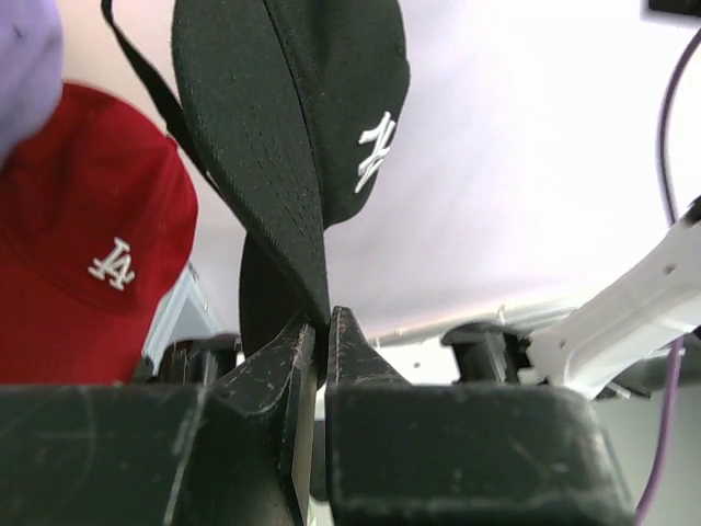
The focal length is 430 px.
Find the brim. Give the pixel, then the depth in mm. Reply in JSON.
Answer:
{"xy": [275, 164], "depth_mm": 122}

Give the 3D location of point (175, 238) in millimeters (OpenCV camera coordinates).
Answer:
(-148, -26, 380)

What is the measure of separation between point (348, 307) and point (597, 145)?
426 millimetres

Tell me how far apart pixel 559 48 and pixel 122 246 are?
0.51 meters

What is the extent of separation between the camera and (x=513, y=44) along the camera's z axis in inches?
19.40

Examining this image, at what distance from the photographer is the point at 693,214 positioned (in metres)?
0.30

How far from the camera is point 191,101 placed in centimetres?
9.7

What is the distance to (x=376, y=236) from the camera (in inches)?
25.11

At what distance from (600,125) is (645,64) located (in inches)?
3.08

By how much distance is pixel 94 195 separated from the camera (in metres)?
0.31

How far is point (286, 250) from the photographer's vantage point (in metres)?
0.11

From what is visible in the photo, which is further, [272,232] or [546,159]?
[546,159]

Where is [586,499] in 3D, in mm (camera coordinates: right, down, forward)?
(16, 16, 29)

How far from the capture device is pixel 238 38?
0.386 ft

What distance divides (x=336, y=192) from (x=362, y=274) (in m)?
0.51

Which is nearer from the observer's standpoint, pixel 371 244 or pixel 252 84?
pixel 252 84

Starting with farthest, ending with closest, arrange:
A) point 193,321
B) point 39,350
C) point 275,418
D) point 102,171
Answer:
point 193,321
point 102,171
point 39,350
point 275,418

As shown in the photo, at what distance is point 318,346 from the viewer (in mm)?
125
